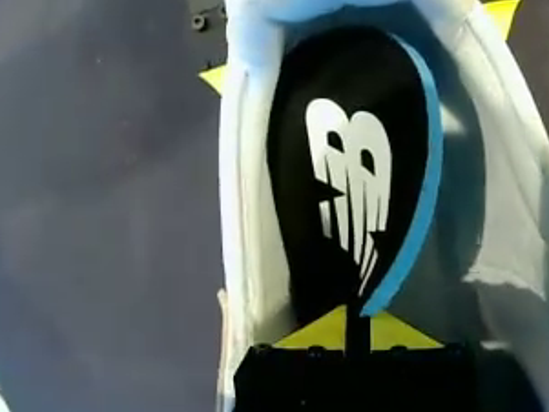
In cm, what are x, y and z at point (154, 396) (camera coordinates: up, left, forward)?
(-12.6, 8.5, 22.5)

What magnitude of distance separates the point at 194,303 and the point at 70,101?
0.515 ft

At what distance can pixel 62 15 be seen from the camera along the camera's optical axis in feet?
0.773

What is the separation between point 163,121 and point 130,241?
0.237 feet

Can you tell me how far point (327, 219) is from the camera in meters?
0.107

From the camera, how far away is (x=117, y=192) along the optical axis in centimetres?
21.8

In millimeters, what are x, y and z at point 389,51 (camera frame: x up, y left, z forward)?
(40, -29, 90)

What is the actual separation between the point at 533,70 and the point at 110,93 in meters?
0.235

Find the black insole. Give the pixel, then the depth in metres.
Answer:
(343, 164), 0.103 metres

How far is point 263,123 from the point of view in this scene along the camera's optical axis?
0.334 ft

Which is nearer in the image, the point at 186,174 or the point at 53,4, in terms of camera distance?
the point at 186,174

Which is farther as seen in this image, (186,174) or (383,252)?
(186,174)

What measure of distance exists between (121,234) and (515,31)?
239 mm

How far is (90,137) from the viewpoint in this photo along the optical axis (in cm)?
22.5

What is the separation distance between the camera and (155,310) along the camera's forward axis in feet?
0.707

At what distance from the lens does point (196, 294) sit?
204 millimetres

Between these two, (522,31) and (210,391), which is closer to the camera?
(522,31)

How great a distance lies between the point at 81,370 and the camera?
0.250 meters
